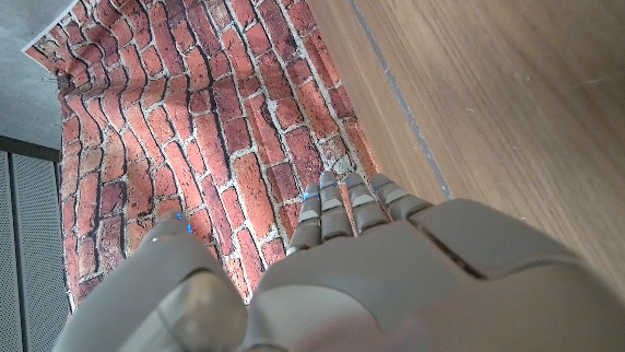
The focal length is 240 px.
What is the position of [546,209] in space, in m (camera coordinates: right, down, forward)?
(0.147, 0.019, 0.164)

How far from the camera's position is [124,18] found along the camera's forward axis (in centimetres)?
78.8

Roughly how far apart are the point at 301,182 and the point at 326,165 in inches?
2.58

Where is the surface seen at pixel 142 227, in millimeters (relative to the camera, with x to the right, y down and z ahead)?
(-422, 118, 571)

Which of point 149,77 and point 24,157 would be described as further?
point 24,157

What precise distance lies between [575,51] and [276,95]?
0.566 m

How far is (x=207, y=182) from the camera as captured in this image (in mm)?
591

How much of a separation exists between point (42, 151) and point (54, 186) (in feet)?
0.597

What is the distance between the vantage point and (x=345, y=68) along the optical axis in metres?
0.522

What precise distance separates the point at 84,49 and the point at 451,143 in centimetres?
110.4

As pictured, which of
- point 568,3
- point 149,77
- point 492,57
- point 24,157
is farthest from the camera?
point 24,157

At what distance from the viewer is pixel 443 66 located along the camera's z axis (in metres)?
0.212

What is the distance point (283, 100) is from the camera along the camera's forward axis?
0.618 metres

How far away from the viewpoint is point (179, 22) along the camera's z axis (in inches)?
30.01

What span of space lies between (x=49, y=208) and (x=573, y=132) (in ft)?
5.746

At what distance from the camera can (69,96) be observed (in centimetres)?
74.1

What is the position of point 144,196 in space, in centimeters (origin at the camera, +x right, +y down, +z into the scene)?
(-45.0, 5.0, 61.9)

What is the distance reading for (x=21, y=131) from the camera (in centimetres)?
106.1

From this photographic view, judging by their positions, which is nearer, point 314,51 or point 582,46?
point 582,46

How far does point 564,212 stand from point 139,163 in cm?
83.4

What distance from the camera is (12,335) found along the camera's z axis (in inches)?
34.04

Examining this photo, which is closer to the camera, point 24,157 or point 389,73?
point 389,73

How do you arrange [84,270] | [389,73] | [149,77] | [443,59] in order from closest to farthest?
1. [443,59]
2. [389,73]
3. [84,270]
4. [149,77]
